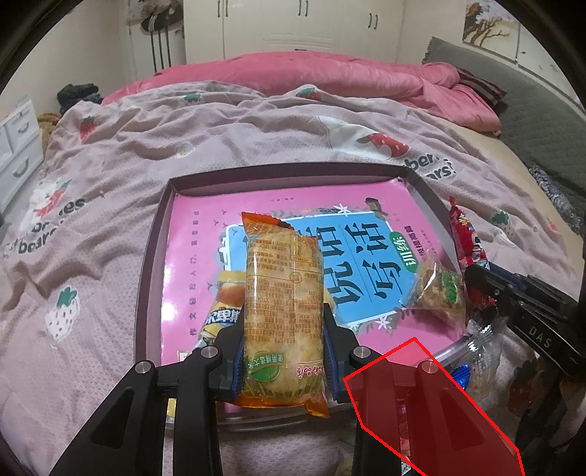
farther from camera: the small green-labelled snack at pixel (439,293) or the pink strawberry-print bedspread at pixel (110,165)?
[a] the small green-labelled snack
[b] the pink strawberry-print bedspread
[b] the pink strawberry-print bedspread

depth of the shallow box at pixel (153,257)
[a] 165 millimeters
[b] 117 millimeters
[a] 165 millimeters

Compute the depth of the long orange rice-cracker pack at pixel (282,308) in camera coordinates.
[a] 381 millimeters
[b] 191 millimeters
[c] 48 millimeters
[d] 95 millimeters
[d] 95 millimeters

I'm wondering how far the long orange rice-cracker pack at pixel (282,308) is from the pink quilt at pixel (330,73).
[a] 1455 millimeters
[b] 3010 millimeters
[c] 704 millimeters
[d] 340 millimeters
[c] 704 millimeters

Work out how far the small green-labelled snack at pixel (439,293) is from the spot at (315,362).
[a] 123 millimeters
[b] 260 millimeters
[a] 123 millimeters

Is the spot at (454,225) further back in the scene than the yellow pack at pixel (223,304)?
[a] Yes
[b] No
[a] Yes

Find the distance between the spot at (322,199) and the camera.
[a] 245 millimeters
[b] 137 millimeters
[a] 245 millimeters

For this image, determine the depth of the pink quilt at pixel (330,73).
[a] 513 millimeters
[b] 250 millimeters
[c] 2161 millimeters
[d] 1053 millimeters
[a] 513 millimeters

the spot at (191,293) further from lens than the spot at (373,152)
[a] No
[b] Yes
[a] No

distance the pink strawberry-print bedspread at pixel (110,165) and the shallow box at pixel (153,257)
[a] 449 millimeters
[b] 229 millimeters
[b] 229 millimeters

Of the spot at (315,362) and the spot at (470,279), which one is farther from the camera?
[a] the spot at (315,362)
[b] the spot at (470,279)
[b] the spot at (470,279)

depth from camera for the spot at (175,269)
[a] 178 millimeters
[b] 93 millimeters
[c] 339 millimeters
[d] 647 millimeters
[a] 178 millimeters

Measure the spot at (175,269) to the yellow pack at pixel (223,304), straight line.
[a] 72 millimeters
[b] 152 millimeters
[a] 72 millimeters

